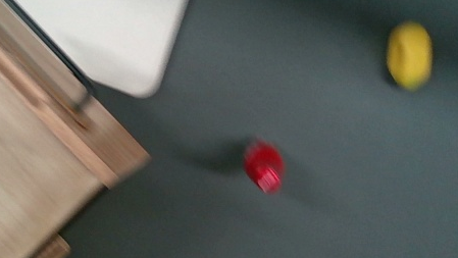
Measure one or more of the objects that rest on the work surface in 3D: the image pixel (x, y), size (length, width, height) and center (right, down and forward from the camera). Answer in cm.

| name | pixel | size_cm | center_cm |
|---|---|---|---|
| red plastic bottle | [263, 164] | [4.6, 4.6, 15.9] | [4.7, 4.5, 56.0] |
| yellow object | [409, 52] | [9.3, 5.4, 4.3] | [25.5, -10.3, 60.1] |

